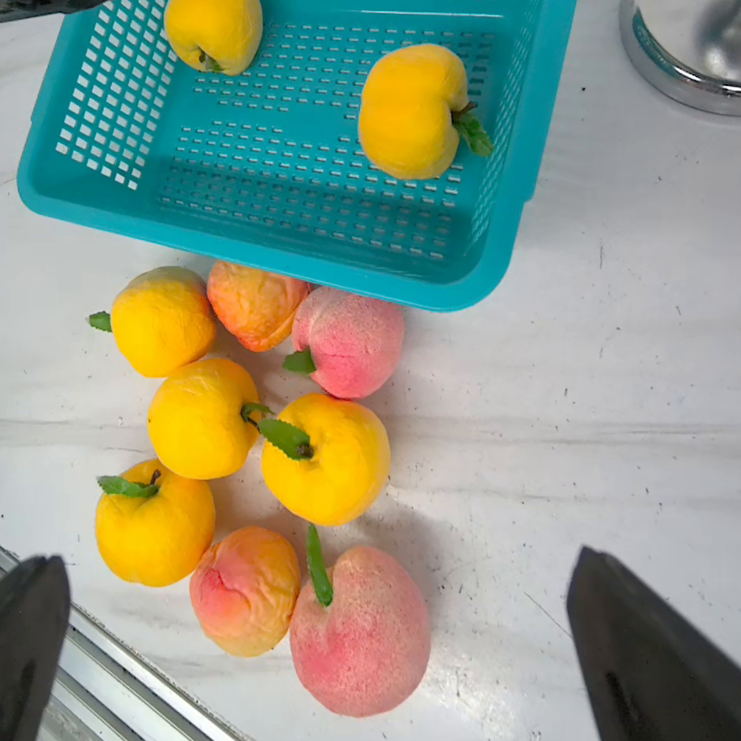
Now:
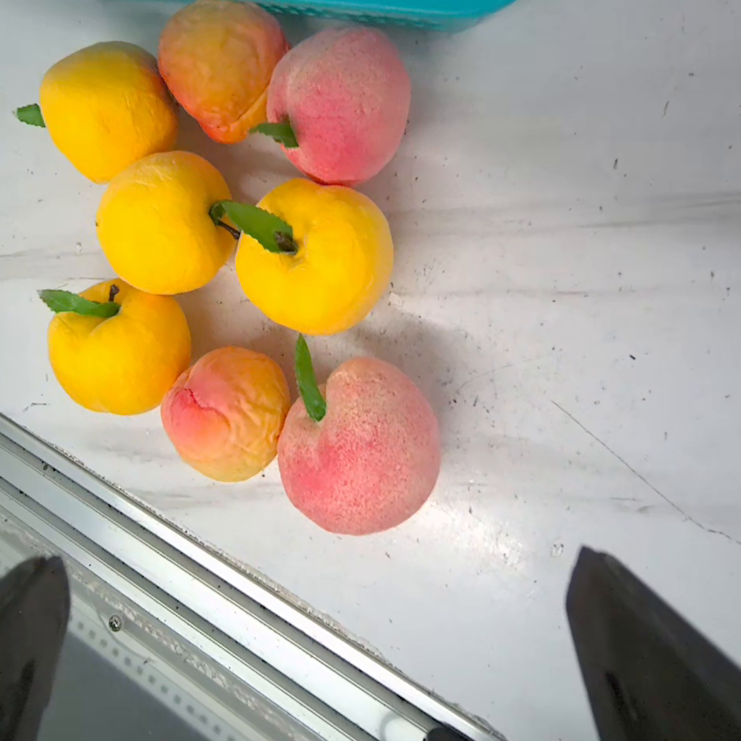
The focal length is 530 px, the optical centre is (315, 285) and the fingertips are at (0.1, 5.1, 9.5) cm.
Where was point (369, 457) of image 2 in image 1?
[369, 645]
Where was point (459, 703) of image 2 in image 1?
out of view
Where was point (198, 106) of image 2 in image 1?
[238, 329]
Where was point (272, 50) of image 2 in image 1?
[297, 289]
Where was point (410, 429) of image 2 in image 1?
[404, 620]
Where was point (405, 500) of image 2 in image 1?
[399, 686]
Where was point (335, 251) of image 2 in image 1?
[344, 461]
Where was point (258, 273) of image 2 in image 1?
[280, 470]
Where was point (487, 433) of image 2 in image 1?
[471, 619]
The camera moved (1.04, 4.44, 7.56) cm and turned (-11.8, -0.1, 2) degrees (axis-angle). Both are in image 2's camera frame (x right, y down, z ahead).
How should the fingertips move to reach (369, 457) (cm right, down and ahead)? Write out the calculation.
Same point in image 1: (369, 645)
Lens distortion: small, but non-square pixels can throw off triangulation
Estimated depth ≈ 23.1 cm
Right of the camera ≈ 2.4 cm
Down from the camera ≈ 7.0 cm
Offset = (right, down, depth) − fingertips = (2.4, 7.0, 23.1) − (0.1, 5.1, 9.5) = (2.3, 1.9, 13.6) cm
Would the fingertips close on that exact spot? no
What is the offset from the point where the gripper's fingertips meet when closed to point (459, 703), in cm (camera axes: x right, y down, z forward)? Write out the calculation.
Same point in image 1: out of view, so can't triangulate
Estimated depth ≈ 28.5 cm
Right of the camera ≈ 7.8 cm
Down from the camera ≈ 21.0 cm
Offset = (right, down, depth) − fingertips = (7.8, 21.0, 28.5) − (0.1, 5.1, 9.5) = (7.7, 15.9, 19.0) cm
Would the fingertips close on that exact spot? no
